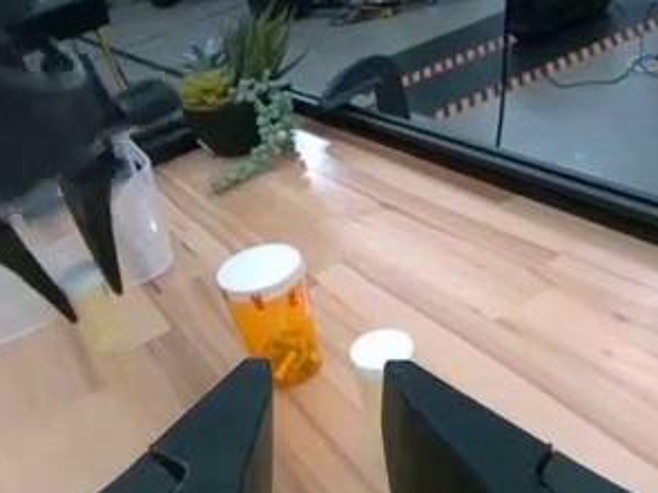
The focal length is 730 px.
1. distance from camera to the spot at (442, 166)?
0.60 meters, roughly.
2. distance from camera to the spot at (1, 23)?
0.28 meters, roughly.
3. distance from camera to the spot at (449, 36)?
3.79 meters, roughly.
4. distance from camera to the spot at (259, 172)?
0.67 meters, roughly.
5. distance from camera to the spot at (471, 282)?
0.45 meters, roughly.
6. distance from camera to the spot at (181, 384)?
0.42 meters, roughly.
